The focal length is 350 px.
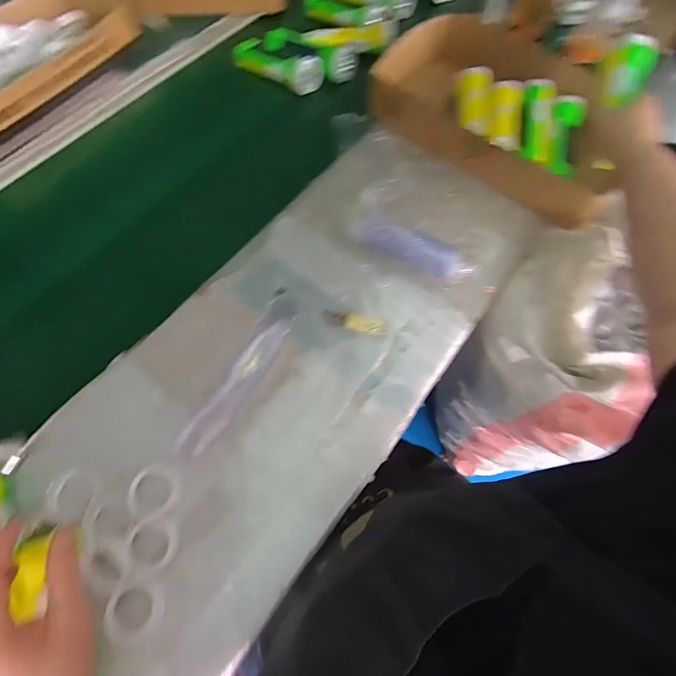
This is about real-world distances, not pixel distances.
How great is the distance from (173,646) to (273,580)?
10.5 cm

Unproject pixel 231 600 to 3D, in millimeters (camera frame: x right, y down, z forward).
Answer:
(-111, 273, 367)

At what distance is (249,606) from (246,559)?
0.138ft

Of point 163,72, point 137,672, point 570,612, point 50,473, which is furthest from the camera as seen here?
point 163,72

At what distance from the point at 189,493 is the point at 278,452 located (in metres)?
0.106

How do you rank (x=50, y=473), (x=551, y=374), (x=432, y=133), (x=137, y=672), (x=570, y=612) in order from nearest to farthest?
(x=570, y=612), (x=137, y=672), (x=50, y=473), (x=551, y=374), (x=432, y=133)

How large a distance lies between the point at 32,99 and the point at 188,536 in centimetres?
69.1

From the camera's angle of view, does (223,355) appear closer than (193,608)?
No

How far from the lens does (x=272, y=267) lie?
502mm

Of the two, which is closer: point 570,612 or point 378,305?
point 570,612

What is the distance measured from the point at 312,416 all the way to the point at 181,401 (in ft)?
0.538

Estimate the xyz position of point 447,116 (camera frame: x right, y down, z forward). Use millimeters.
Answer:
(172, -346, 553)

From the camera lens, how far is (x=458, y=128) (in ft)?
1.791

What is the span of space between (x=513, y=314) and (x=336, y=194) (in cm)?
30.8

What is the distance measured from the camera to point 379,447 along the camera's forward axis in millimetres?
424

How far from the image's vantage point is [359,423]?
1.423ft

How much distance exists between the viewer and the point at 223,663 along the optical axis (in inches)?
13.48

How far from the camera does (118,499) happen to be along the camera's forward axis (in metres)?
0.385

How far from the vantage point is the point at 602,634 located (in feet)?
0.529

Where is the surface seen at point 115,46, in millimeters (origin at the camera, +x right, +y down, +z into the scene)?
(-371, -487, 590)

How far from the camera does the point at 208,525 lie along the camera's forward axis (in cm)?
39.2

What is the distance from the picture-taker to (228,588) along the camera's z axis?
372 millimetres
